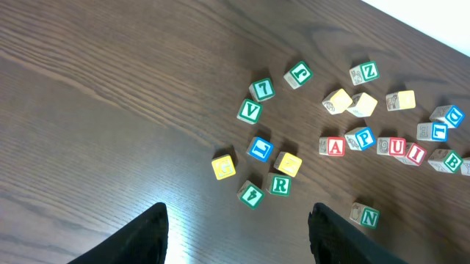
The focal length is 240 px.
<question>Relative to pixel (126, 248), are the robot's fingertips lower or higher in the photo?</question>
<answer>higher</answer>
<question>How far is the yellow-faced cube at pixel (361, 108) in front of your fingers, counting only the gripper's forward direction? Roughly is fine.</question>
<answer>~30 centimeters</answer>
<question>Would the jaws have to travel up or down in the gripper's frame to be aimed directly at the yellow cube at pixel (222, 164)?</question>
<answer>down</answer>
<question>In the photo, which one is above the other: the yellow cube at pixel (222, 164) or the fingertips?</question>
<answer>the yellow cube at pixel (222, 164)</answer>
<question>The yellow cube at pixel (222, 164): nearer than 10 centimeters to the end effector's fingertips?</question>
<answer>no</answer>
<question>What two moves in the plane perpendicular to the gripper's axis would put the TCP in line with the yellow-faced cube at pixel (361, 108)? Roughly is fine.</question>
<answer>21 centimeters right and 7 centimeters down</answer>
